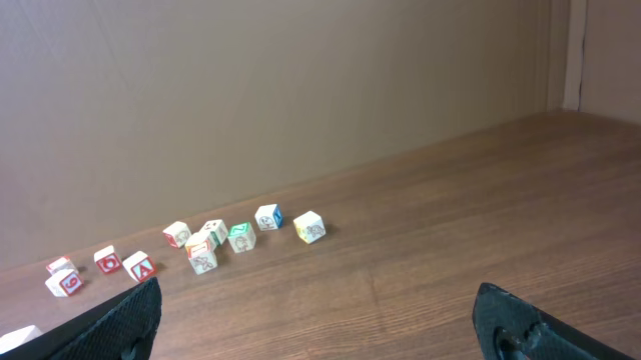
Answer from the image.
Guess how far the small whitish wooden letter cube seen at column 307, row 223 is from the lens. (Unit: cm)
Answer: 45.1 cm
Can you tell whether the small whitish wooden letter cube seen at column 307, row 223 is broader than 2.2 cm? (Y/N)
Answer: Y
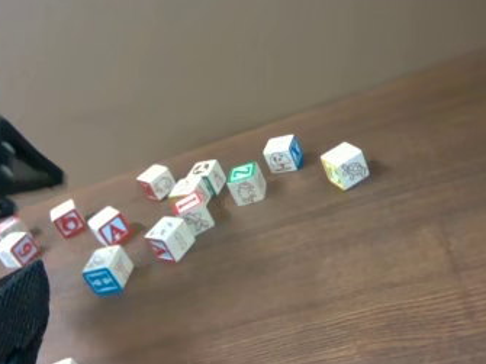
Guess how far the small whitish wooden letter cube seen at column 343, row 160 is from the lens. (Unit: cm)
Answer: 44.4 cm
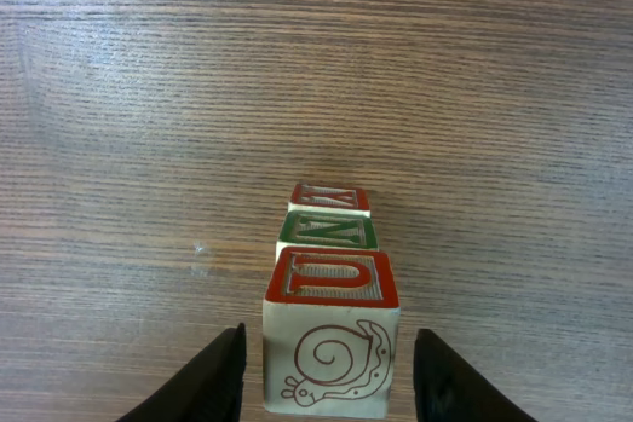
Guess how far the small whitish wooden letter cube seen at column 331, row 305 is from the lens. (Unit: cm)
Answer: 8.5 cm
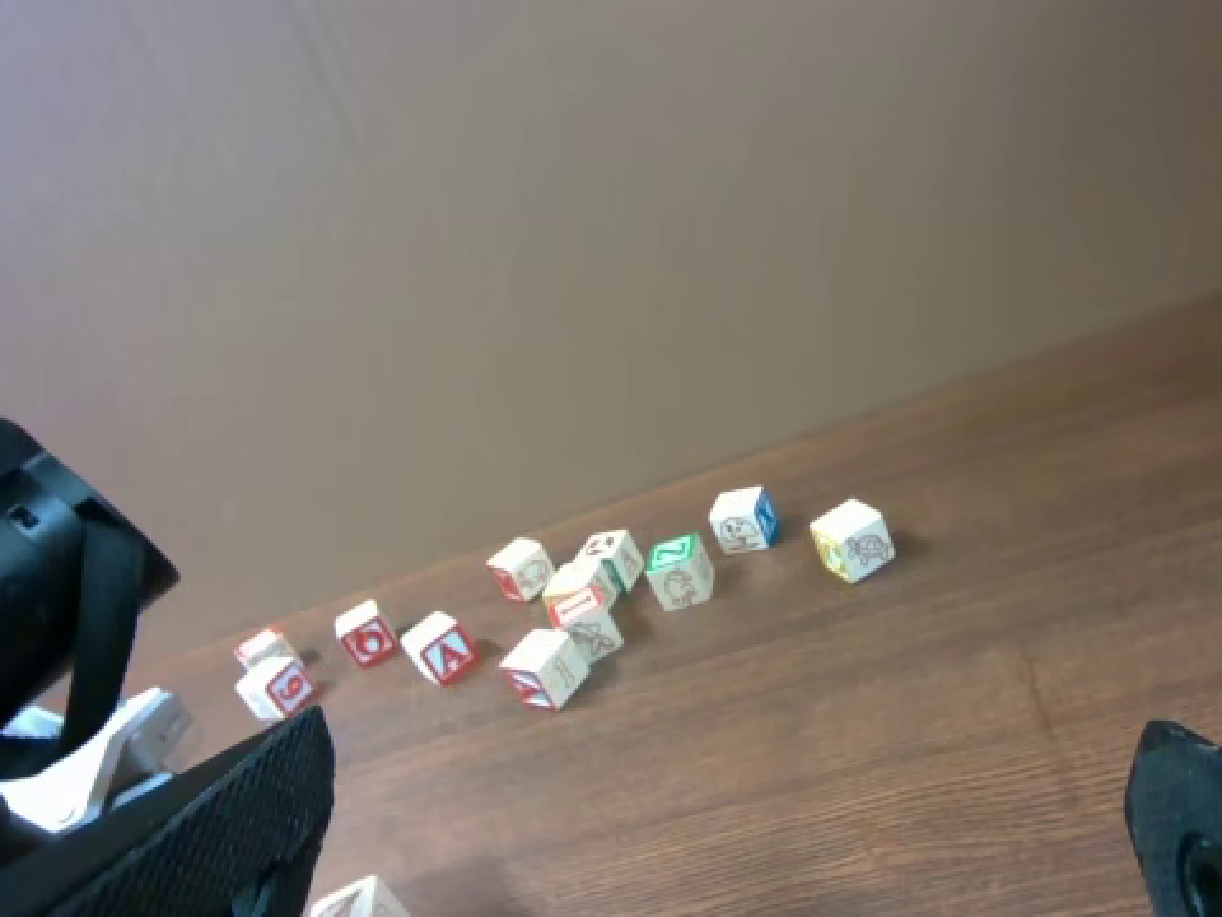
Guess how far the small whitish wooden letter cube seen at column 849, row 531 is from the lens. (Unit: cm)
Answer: 44.4 cm
